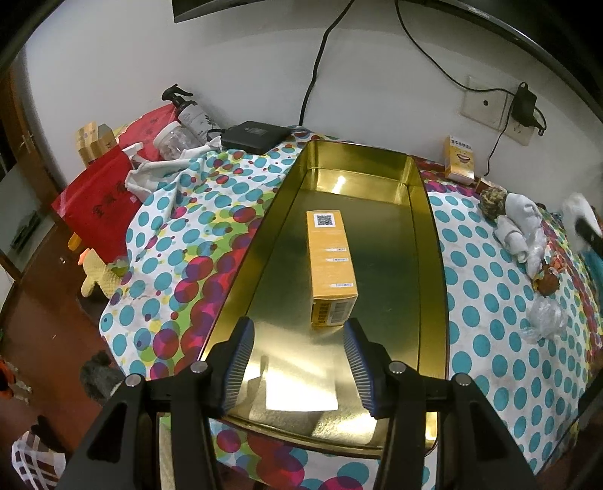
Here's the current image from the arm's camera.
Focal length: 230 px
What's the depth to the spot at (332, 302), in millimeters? 149 millimeters.
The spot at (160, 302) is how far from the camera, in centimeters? Around 20.8 centimeters.
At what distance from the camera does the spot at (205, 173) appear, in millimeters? About 363 millimeters.
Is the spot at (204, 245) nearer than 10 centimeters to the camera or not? no
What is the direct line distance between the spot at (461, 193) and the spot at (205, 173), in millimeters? Estimated: 442 millimeters.
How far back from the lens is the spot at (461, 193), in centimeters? 30.4 centimeters from the camera.
